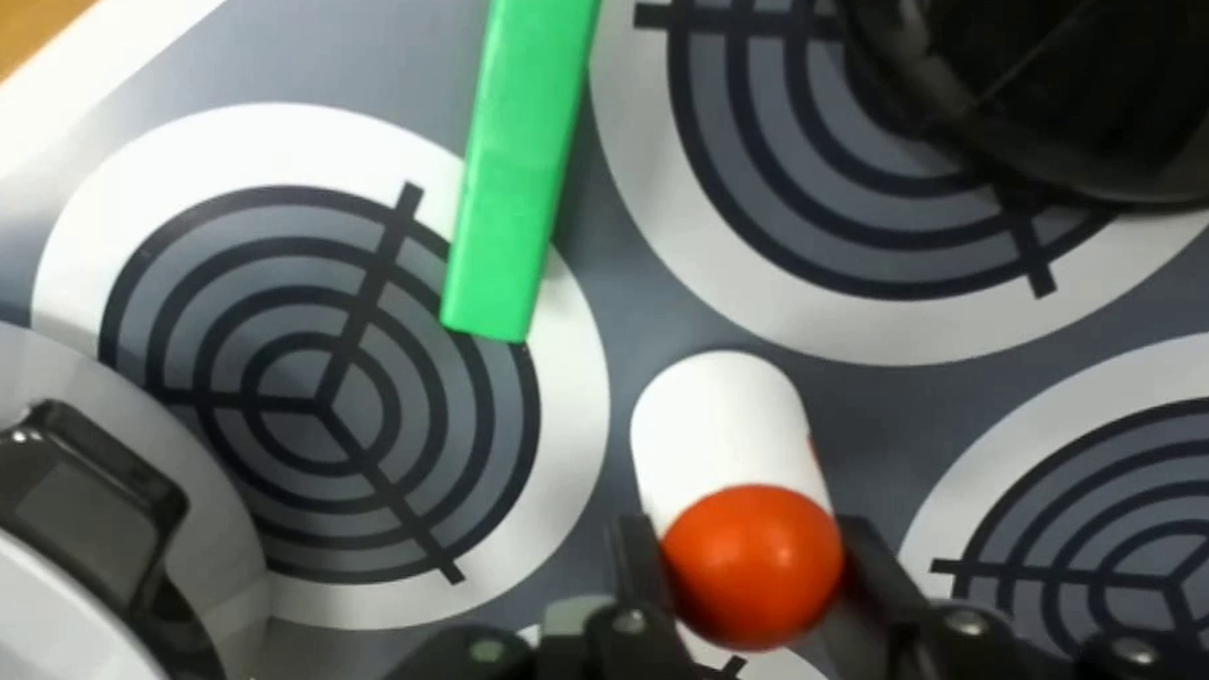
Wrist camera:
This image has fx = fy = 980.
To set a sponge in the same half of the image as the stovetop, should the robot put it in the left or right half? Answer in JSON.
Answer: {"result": "right"}
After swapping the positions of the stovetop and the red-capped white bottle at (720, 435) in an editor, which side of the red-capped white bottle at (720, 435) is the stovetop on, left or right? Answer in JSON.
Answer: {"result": "left"}
